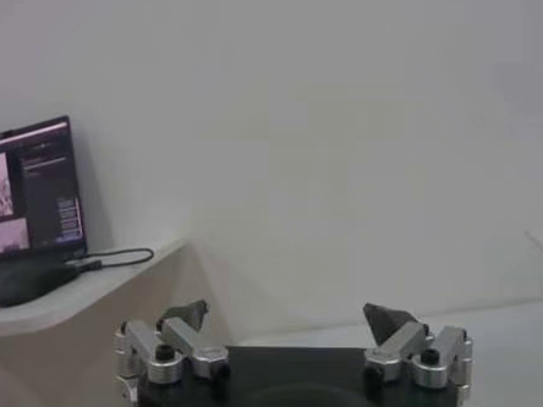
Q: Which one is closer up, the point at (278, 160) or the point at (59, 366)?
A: The point at (278, 160).
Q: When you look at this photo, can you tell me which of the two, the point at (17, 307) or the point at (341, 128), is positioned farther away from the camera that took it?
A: The point at (341, 128).
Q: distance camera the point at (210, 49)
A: 0.685 meters.
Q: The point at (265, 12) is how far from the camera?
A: 0.657 meters.
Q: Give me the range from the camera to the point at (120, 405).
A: 0.807 meters.
